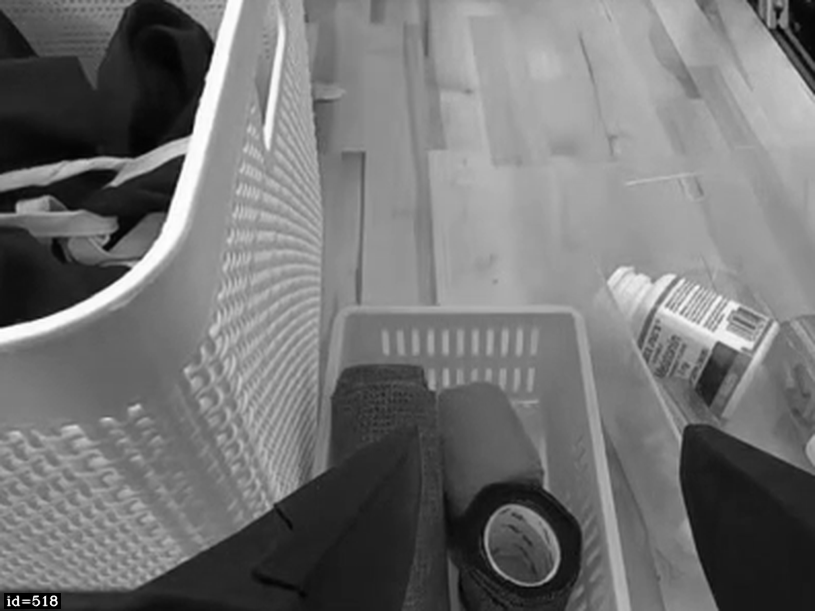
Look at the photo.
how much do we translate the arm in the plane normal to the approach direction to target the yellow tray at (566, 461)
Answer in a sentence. For a straight-on approach to the yellow tray at (566, 461), shift the end effector 2.2 cm to the right and 10.1 cm down.
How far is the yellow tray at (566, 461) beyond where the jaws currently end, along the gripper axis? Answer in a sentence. The gripper's remaining advance to be level with the yellow tray at (566, 461) is 16.8 cm.
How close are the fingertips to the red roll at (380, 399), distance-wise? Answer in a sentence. Measured at the fingertips, my distance to the red roll at (380, 399) is 16.8 cm.
